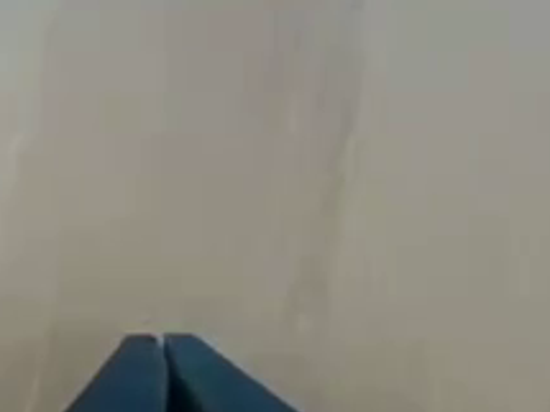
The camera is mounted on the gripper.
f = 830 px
- How far off is the spot at (129,285) from whoever took this picture? Use centimeters. Reply in plain English.
- Around 11.7 cm.
- Judging from the image, how far is the spot at (295,272) from the spot at (129,285)? Use centimeters. Reply in plain English.
- Around 2.4 cm, point to point.
- Report the point-to-point distance between the spot at (241,198) and the spot at (62,206). Use centimeters. Reply in plain English.
- Roughly 2.6 cm in a straight line.
- Please tell me the depth of the spot at (234,287) as seen from the camera. Use centimeters. Reply in plain English.
- It's 12.1 cm away.
- How far is the spot at (538,65) from me, looking through this camera? Use centimeters. Reply in plain English.
- Looks like 14.3 cm.
- Report the depth value at the spot at (548,175). Use centimeters. Reply in plain English.
- Approximately 13.9 cm.
- Can you tell how far the spot at (295,272) is from the camera? Use centimeters. Reply in plain English.
- The camera is 12.5 cm from the spot at (295,272).
- Depth to the spot at (241,198), please. Use centimeters. Reply in plain English.
- The spot at (241,198) sits about 12.4 cm away.
